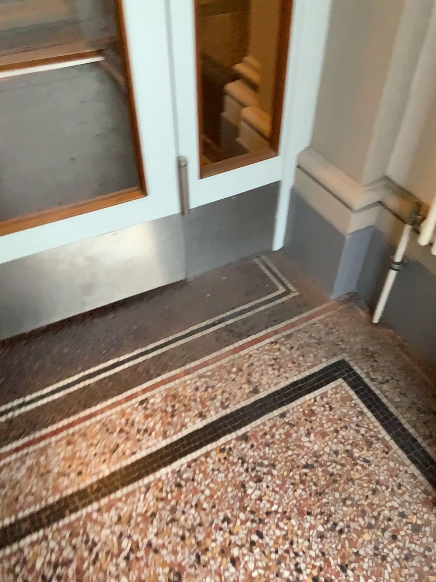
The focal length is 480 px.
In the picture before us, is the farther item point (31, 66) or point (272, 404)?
point (31, 66)

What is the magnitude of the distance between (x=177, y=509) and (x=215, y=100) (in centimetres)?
168

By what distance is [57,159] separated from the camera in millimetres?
2373

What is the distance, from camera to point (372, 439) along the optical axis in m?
1.35

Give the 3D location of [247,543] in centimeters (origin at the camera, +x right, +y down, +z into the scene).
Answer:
(7, 63, 117)

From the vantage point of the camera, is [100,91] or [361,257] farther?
[100,91]

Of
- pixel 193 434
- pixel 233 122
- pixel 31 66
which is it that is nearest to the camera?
pixel 193 434

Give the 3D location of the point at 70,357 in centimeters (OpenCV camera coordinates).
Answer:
(-47, 23, 155)

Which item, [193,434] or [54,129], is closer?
[193,434]

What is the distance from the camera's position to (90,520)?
3.95 feet

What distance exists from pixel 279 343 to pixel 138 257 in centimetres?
55

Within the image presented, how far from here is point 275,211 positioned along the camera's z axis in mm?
1774

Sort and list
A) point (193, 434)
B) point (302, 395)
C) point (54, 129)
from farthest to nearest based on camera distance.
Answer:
point (54, 129) → point (302, 395) → point (193, 434)

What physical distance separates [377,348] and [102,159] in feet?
5.21

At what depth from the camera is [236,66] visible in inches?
75.2

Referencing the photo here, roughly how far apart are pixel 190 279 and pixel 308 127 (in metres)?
0.67

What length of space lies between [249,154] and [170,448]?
3.14 ft

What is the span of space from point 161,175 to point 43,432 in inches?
32.1

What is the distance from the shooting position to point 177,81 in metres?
1.27

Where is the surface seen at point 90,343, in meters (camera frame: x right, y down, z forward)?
(-0.42, 0.19, 1.59)

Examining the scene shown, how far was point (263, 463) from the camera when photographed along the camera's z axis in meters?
1.30

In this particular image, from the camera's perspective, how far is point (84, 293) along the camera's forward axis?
5.30ft

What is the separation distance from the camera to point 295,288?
1.76 meters
